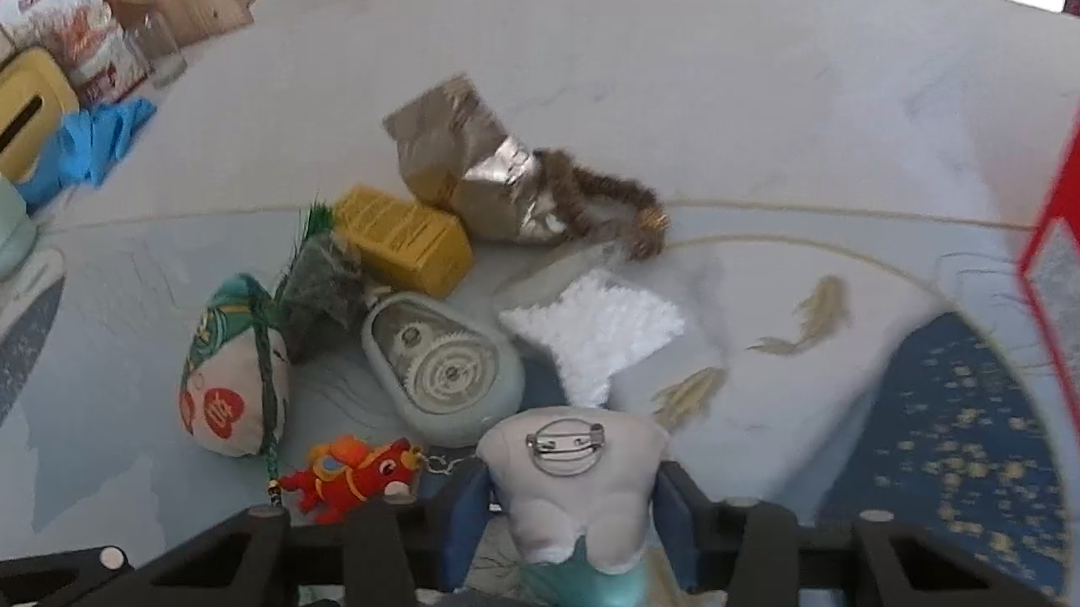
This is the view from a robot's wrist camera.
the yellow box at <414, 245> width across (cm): 3.8
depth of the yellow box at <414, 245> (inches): 10.1
